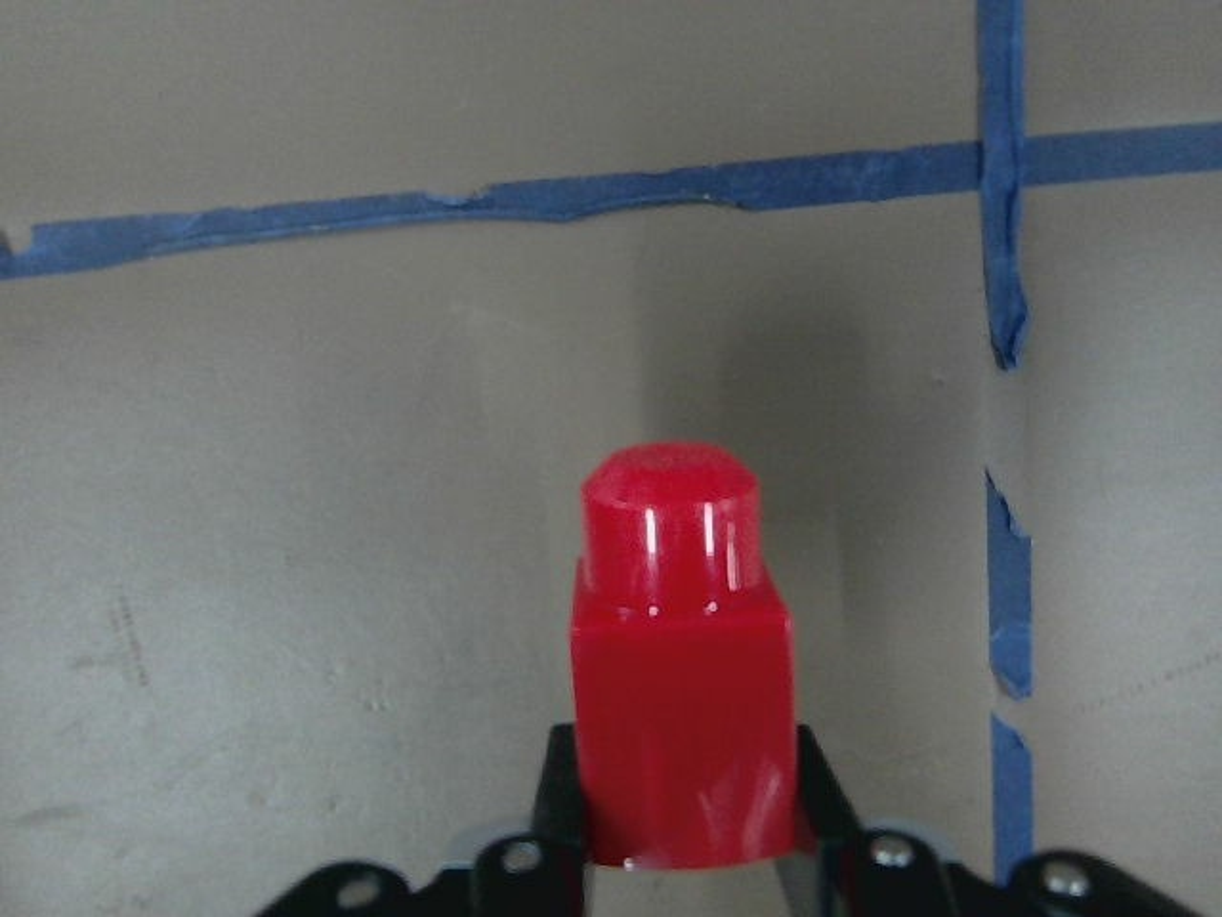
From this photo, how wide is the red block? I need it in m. 0.032 meters
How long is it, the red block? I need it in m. 0.065 meters
